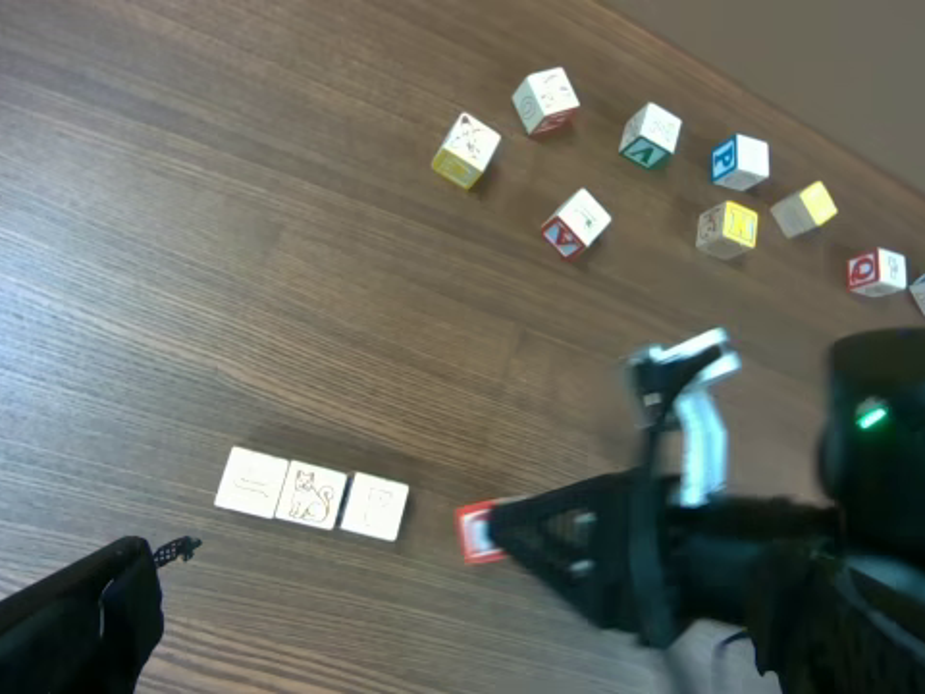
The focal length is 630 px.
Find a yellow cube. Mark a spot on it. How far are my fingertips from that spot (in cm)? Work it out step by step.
Where the fingertips would meet: pixel (460, 569), depth: about 9.5 cm
Yellow cube: pixel (727, 222), depth: about 45.2 cm
Forward = object depth - fingertip depth = 45.2 - 9.5 = 35.7 cm
Right of the fingertips: about 19.0 cm
Down from the fingertips: about -12.5 cm
Total distance = sqrt(forward^2 + right^2 + down^2) = sqrt(35.7^2 + 19.0^2 + (-12.5)^2) = 42.3 cm
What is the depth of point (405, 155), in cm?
40.8
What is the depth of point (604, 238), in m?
0.449
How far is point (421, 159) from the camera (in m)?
0.411
